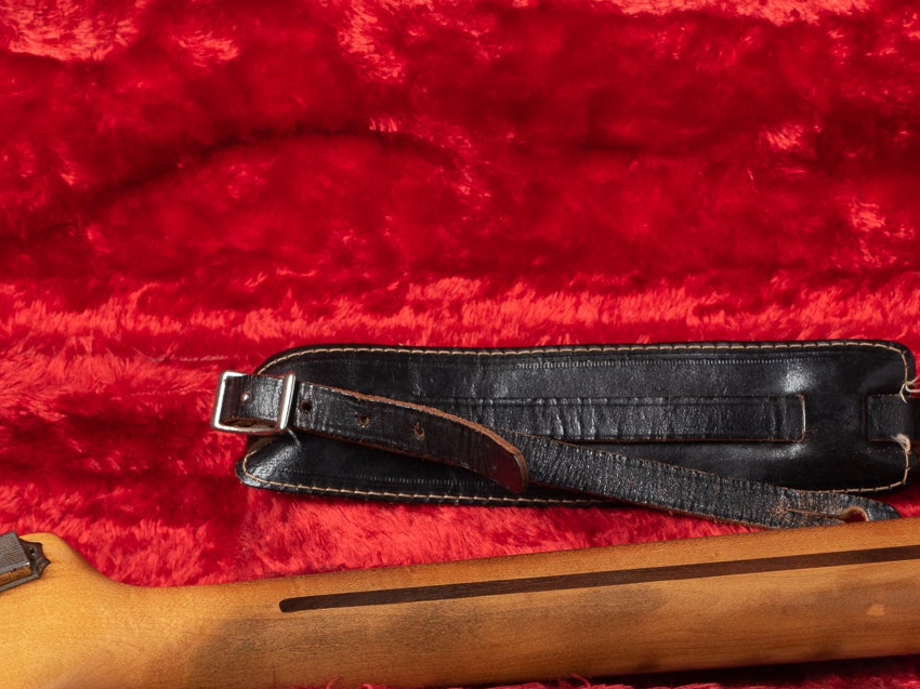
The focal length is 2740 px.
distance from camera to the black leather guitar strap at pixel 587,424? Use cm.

Approximately 97.3 cm

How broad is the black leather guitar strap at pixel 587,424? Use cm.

Approximately 5.4 cm

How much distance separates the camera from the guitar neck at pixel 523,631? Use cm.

Approximately 87.4 cm

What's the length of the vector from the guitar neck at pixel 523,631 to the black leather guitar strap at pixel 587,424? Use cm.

Approximately 12.5 cm

